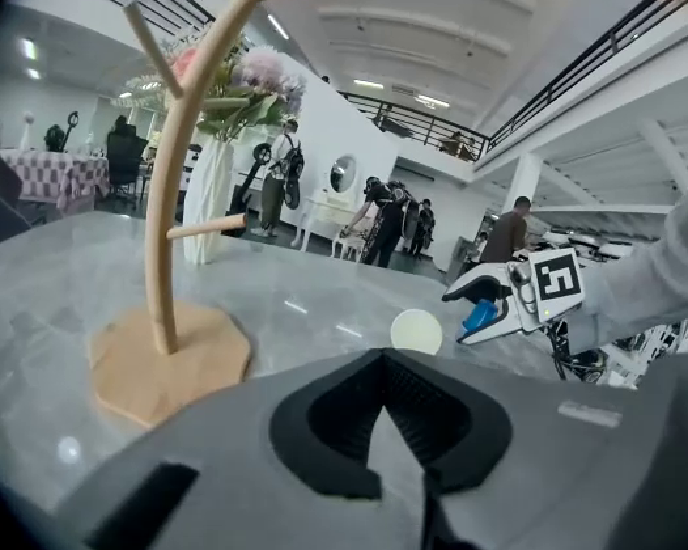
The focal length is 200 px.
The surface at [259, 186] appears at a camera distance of 3.39 m.
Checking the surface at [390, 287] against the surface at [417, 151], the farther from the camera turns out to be the surface at [417, 151].
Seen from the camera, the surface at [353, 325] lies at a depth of 0.32 m.
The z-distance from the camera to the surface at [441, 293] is 0.61 m.
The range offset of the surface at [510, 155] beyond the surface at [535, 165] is 0.43 m.
